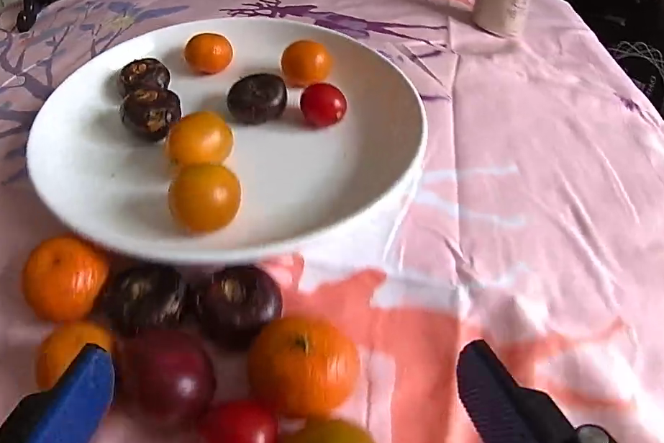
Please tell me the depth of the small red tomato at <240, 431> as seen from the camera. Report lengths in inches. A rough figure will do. 6 inches
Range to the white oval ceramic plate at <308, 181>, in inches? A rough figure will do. 10 inches
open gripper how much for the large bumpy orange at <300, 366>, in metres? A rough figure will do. 0.04 metres
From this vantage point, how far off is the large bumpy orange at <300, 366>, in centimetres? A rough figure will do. 15 centimetres
